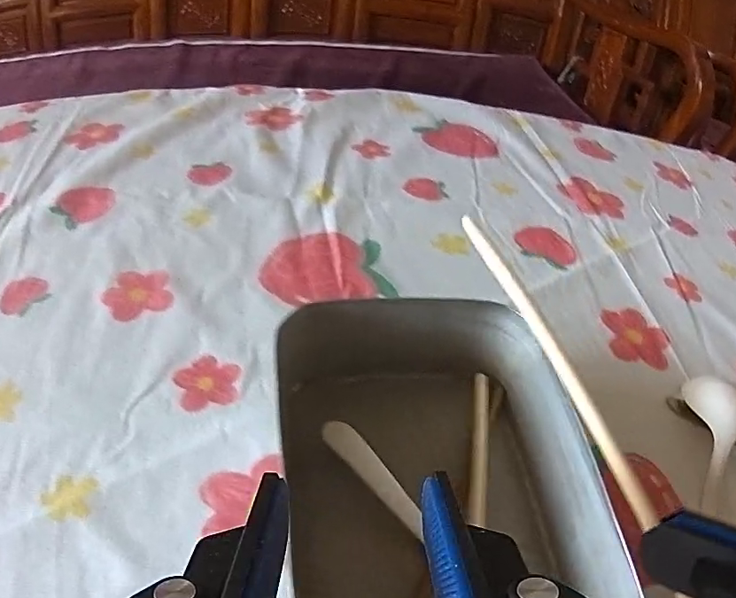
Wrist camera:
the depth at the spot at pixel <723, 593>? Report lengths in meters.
The photo places the spot at pixel <723, 593> at a depth of 0.098 m.
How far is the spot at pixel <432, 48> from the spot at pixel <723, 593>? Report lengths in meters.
The segment joining the spot at pixel <432, 48> and the spot at pixel <723, 593> has a length of 1.205 m.
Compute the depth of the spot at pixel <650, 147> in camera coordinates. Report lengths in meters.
The estimated depth of the spot at pixel <650, 147> from the camera is 0.608 m.
